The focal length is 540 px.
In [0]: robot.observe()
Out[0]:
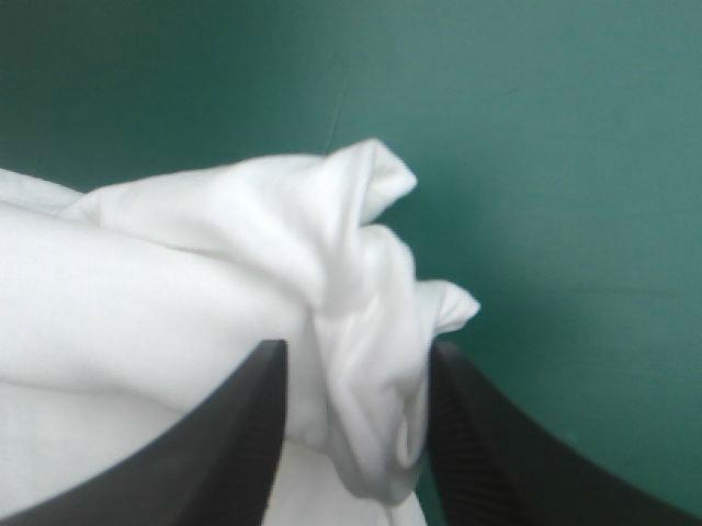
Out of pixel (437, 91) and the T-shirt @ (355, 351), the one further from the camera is pixel (437, 91).
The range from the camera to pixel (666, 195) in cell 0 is 15.7 cm.
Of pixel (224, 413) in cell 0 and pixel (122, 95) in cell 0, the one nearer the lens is pixel (224, 413) in cell 0.
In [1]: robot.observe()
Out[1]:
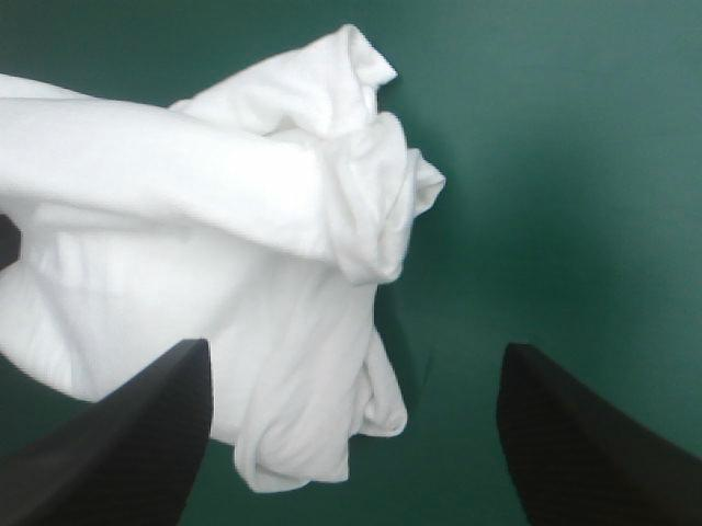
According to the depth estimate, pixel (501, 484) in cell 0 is 6.9 cm from the camera.
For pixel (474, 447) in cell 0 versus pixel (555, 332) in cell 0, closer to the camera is pixel (474, 447) in cell 0.
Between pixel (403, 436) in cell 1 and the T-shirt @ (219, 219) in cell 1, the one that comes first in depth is the T-shirt @ (219, 219) in cell 1.
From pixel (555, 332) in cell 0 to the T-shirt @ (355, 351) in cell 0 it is 7.5 cm.
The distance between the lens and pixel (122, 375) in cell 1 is 20.5 cm.
